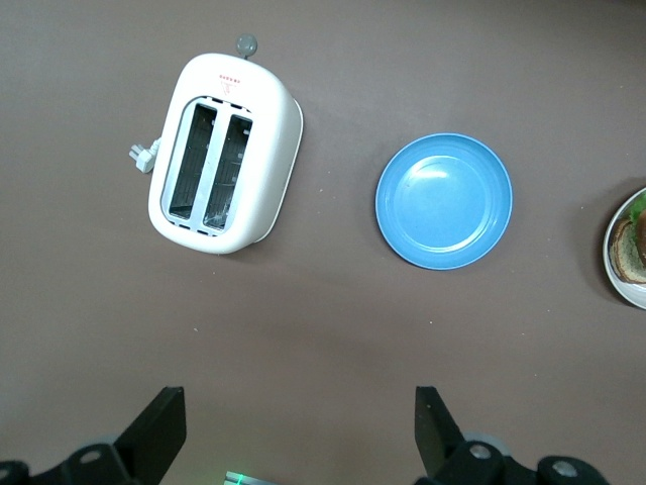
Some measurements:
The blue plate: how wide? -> 19.7 centimetres
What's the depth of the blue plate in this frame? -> 57.9 centimetres
